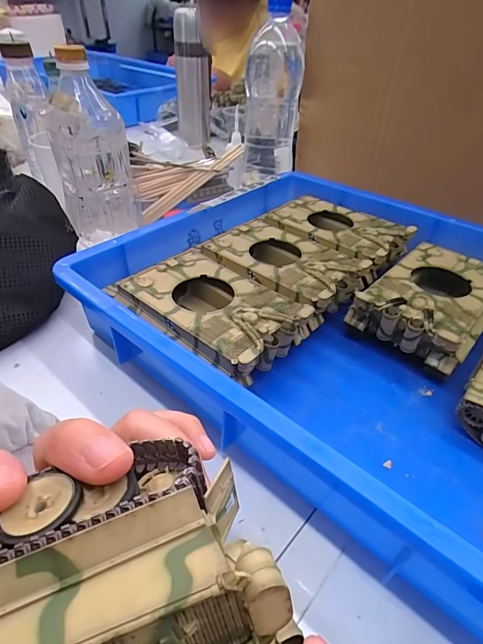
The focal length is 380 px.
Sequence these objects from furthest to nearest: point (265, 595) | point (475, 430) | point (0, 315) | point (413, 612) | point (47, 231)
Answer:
1. point (47, 231)
2. point (0, 315)
3. point (475, 430)
4. point (413, 612)
5. point (265, 595)

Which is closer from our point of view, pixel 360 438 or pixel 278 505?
pixel 278 505

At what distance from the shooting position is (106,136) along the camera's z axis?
1.417 feet

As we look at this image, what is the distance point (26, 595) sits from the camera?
83 millimetres

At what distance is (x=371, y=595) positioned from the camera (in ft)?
0.71

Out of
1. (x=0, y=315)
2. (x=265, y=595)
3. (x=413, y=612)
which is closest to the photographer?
(x=265, y=595)

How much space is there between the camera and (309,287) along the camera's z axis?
355mm

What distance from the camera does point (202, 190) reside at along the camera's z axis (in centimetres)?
57.3

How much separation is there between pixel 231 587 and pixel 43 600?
0.141ft

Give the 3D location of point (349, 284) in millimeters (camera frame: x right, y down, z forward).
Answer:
(101, -35, 361)

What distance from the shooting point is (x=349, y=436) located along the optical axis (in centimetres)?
29.1

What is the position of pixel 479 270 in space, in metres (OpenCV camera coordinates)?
(0.235, -0.050, 0.385)

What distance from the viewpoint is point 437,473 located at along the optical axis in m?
0.27

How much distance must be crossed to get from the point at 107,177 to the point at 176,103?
0.56 metres

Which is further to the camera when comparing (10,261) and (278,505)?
(10,261)

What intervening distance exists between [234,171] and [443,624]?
0.58 meters

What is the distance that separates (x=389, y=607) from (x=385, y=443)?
0.11 m

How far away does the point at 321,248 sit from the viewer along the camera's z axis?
1.345 ft

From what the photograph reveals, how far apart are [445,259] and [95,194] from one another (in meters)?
0.39

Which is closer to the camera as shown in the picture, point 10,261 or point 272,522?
point 272,522

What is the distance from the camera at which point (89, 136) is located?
43.6 cm

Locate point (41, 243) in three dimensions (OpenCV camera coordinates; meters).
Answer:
(-0.200, -0.078, 0.384)

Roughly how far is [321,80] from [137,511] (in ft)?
2.01
